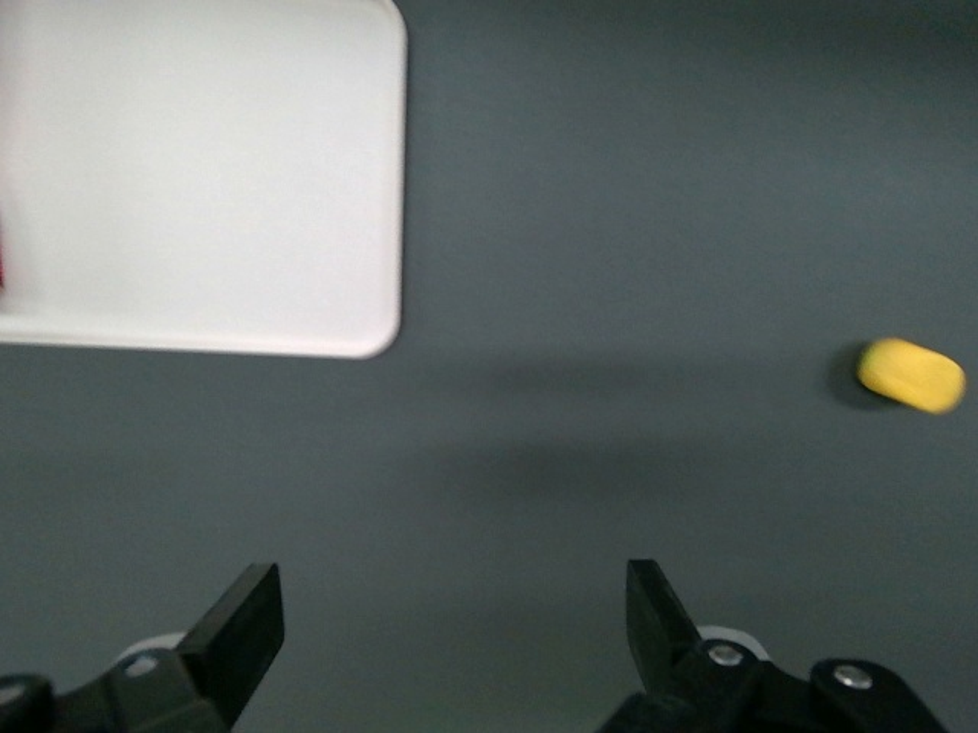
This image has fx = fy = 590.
Relative to the jaws, the side-to-side position of the tray @ x=199, y=170 is 0.204 m to the left.
The remaining forward travel before the fingers are even with the tray @ x=199, y=170 is 0.305 m.
